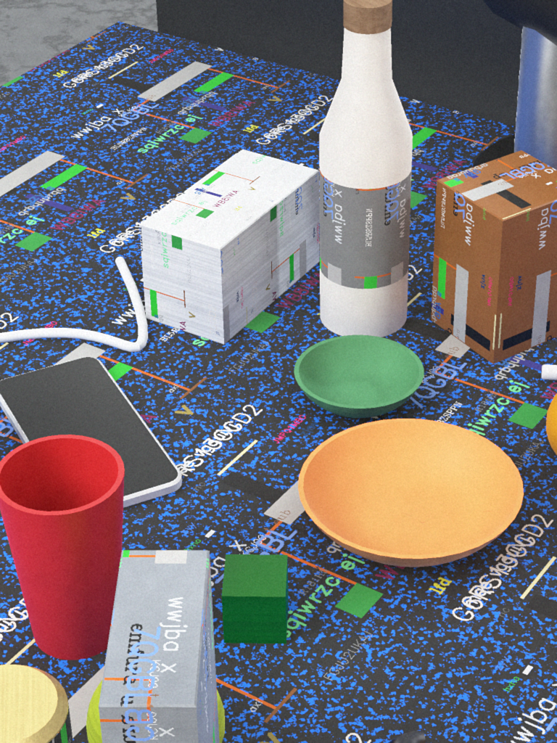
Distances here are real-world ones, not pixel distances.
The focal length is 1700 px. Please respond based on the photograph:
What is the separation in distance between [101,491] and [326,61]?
2.574 feet

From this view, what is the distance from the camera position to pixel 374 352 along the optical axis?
43.90 inches

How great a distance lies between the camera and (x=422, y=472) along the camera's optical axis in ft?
3.347

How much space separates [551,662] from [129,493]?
0.269 metres

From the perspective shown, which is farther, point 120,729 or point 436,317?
point 436,317

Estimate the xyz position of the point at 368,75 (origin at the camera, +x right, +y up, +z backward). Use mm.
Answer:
(56, 184, -1059)

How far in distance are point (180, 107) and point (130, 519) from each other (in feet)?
1.806

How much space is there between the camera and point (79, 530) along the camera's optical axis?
0.846 m

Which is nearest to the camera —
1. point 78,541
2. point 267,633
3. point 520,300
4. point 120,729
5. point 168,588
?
point 120,729

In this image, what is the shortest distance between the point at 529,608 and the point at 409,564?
0.070 metres

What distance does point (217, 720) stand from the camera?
2.468 feet

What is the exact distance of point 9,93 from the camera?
1.480m

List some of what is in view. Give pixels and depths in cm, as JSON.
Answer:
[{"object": "phone", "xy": [90, 413], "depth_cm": 107.4}, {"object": "bottle", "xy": [365, 184], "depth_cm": 108.7}]

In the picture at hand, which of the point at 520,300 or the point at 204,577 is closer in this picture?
the point at 204,577

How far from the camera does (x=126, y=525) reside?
3.267ft

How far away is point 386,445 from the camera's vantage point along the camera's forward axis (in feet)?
3.361

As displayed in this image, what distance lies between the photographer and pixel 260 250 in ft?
3.791

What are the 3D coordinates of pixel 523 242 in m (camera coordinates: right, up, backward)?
(0.156, 0.082, -1.085)
